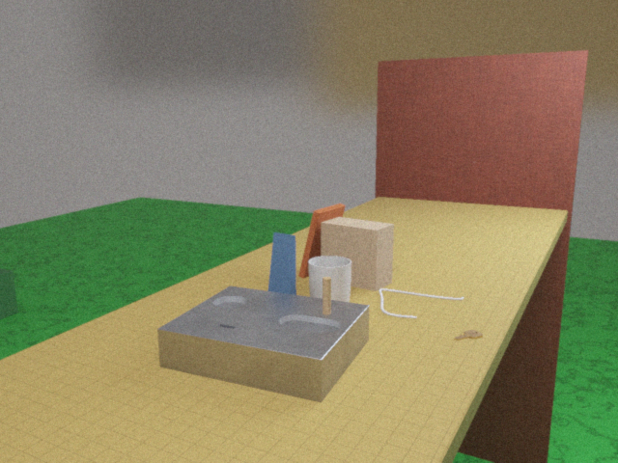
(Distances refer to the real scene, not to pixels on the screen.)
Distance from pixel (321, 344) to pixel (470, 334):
25.2 cm
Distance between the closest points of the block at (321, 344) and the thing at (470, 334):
11.1 cm
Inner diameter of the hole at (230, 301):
4.6 cm
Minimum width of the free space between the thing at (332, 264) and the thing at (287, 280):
2.9 cm
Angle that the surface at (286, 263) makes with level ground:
79°
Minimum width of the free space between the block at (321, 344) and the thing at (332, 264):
8.4 cm
